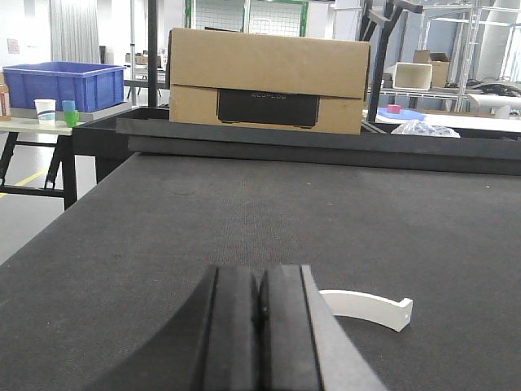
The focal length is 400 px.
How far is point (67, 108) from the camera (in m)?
1.317
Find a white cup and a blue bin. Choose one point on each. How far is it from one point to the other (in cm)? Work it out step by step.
White cup: at (46, 109), depth ≈ 136.3 cm
Blue bin: at (61, 83), depth ≈ 143.1 cm
Difference in the image plane ≈ 10.5 cm
Depth difference = 143.1 - 136.3 = 6.8 cm
Total distance = √(difference in the image plane² + depth difference²) = √(10.5² + 6.8²) = 12.5 cm
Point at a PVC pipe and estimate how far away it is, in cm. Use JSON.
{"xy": [366, 307], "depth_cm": 38.3}
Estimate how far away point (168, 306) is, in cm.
38.9
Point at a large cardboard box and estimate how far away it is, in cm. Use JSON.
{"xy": [269, 82], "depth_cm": 92.4}
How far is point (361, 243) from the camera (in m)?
0.554
